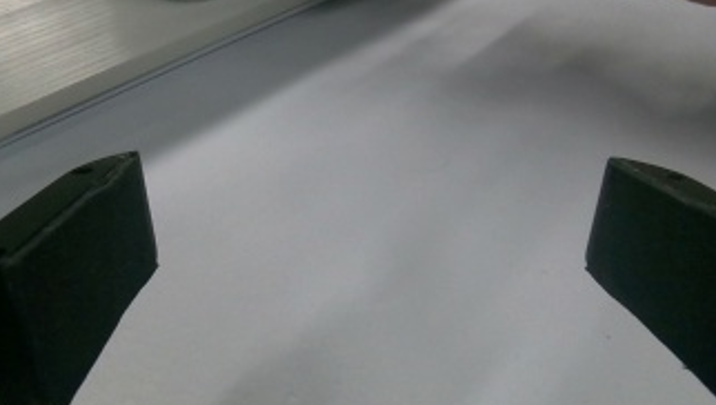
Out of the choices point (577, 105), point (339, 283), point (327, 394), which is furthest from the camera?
point (577, 105)

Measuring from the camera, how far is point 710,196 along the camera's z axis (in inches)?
3.12

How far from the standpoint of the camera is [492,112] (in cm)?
23.2

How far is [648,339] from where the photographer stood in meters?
0.165

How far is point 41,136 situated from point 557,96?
237 mm

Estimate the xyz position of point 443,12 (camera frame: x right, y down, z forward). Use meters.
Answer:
(0.050, -0.113, 0.284)

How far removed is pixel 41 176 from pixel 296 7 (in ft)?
0.503

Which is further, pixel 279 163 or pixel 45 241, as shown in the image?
pixel 279 163

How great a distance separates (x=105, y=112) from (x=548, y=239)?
0.623ft

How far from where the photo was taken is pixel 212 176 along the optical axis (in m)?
0.188

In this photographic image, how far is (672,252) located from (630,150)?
16.5 cm

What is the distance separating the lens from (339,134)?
211 mm

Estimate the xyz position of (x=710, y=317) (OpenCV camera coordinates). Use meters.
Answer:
(0.053, 0.017, 0.076)

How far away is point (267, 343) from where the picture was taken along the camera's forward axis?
149 millimetres

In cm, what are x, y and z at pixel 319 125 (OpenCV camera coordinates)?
(-1.8, -3.4, 21.3)

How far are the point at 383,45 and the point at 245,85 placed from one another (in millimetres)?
79

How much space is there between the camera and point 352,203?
0.187m

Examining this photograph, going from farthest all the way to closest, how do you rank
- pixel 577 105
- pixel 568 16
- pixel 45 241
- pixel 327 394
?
pixel 568 16
pixel 577 105
pixel 327 394
pixel 45 241

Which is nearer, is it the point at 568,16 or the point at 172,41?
the point at 172,41

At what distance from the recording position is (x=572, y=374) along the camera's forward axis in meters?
0.154

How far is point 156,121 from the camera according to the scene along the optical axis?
0.204 meters

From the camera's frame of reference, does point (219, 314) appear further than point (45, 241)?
Yes

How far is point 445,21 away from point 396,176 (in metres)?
0.128
